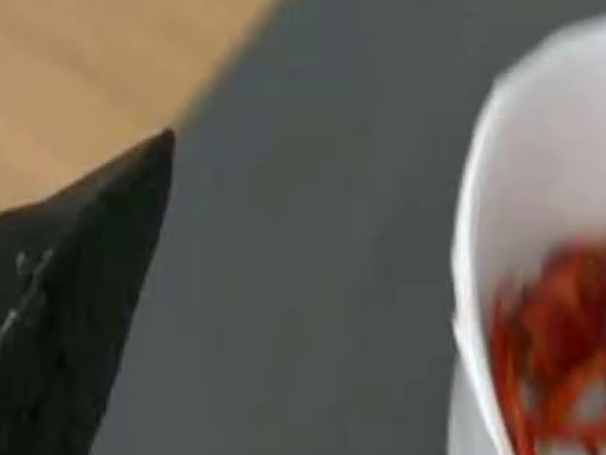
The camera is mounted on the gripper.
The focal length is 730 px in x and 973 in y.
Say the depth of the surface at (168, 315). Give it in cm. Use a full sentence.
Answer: Looking through the camera, the surface at (168, 315) is about 31.2 centimeters away.
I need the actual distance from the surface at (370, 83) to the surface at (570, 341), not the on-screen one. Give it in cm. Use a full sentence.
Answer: Between the surface at (370, 83) and the surface at (570, 341), the distance is 16.4 centimeters.
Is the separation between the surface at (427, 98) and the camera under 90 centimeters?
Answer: Yes
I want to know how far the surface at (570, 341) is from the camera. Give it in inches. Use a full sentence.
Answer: From the lens, the surface at (570, 341) is about 11.1 inches away.
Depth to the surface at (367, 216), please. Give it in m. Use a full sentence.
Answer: The z-distance from the camera to the surface at (367, 216) is 0.348 meters.
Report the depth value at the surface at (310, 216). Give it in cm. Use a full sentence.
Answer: The camera sees the surface at (310, 216) at a depth of 34.5 centimeters.
